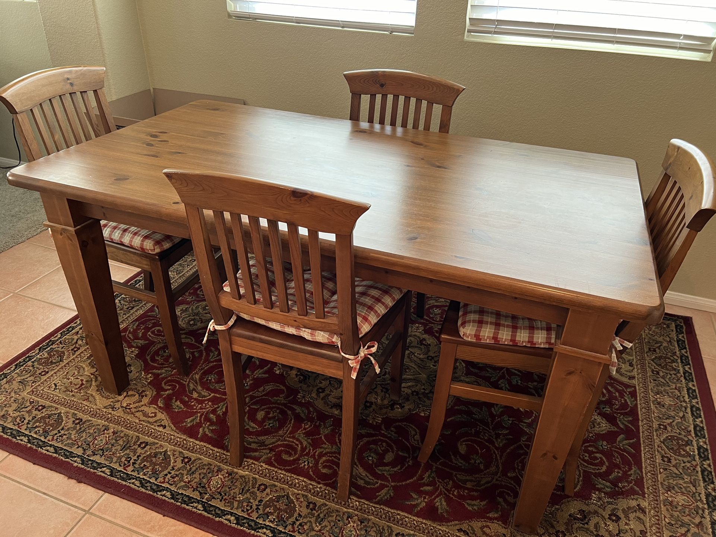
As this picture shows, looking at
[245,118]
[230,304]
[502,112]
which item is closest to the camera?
[230,304]

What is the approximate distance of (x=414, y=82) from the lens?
6.63 feet

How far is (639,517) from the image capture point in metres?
1.51

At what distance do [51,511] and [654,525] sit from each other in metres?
1.72

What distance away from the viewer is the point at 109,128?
2.04 meters

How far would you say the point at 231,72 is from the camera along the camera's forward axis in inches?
110

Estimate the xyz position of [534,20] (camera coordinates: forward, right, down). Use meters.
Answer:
(2.25, 0.76, -1.07)

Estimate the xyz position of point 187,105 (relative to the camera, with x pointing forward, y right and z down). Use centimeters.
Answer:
(213, -70, -67)

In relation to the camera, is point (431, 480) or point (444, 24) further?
point (444, 24)

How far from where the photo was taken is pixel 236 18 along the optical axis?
2.69 m

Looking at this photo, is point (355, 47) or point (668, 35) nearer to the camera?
point (668, 35)

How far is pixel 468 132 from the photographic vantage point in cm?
249

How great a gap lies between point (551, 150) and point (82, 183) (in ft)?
4.96

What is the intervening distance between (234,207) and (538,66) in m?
1.74

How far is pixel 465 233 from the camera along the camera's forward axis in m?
1.28

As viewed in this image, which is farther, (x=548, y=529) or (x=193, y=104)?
(x=193, y=104)

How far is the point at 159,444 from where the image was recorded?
5.50 ft

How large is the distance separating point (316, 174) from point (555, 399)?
2.93 ft

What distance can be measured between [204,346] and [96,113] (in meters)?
1.48

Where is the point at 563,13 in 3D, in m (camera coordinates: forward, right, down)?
(2.21, 0.87, -1.08)

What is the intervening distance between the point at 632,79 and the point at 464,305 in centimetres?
140

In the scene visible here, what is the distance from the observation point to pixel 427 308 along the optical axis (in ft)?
8.00

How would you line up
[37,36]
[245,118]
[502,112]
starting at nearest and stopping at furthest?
[245,118] < [502,112] < [37,36]
